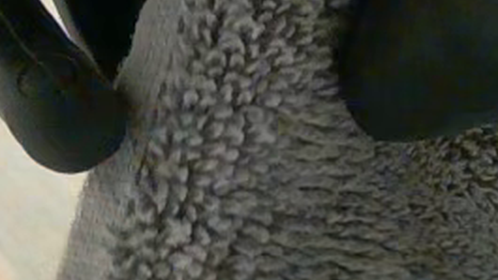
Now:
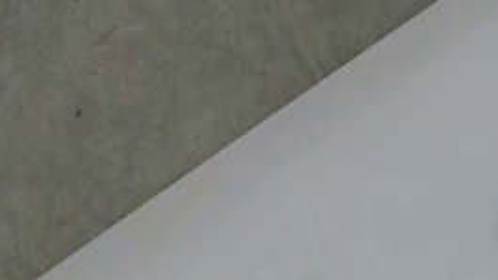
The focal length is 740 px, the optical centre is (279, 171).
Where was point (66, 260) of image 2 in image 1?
out of view
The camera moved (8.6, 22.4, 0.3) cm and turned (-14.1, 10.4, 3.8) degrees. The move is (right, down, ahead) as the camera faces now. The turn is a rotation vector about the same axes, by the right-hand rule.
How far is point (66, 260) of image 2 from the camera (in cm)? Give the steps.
Same point in image 1: out of view, so can't triangulate
Estimated depth ≈ 63.4 cm
